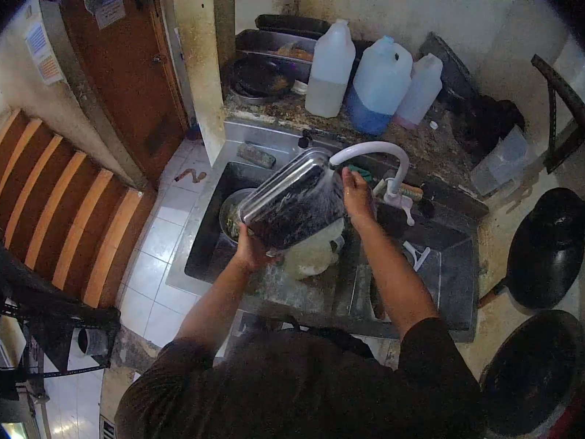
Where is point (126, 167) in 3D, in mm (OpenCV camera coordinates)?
(-1224, -401, 1293)

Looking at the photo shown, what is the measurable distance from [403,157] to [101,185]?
174.8 centimetres

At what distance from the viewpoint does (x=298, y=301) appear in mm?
825

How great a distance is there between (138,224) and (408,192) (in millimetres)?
1736

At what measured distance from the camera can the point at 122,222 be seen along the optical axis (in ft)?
4.21

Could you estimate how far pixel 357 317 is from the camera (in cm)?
63.5

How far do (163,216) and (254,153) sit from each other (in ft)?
3.88

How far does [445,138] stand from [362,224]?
713 millimetres

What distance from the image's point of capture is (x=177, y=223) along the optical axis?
1567mm

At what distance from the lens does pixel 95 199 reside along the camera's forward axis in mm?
1099

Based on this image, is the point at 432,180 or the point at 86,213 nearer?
the point at 432,180

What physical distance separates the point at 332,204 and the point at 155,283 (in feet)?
4.64

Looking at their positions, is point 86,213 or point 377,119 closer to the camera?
point 377,119

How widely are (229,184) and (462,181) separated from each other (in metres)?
0.93

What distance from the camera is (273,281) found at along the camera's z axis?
842 mm

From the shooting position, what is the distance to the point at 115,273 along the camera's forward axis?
3.991 ft

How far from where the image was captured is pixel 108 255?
1180mm

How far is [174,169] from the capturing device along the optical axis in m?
1.64

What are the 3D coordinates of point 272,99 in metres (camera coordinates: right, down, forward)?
(-0.066, -0.405, 0.677)

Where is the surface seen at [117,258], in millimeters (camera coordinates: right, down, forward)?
(-1248, 268, 1232)

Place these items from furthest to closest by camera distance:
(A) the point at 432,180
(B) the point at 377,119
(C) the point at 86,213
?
1. (C) the point at 86,213
2. (A) the point at 432,180
3. (B) the point at 377,119

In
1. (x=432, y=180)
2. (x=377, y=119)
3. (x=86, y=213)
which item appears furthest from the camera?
(x=86, y=213)
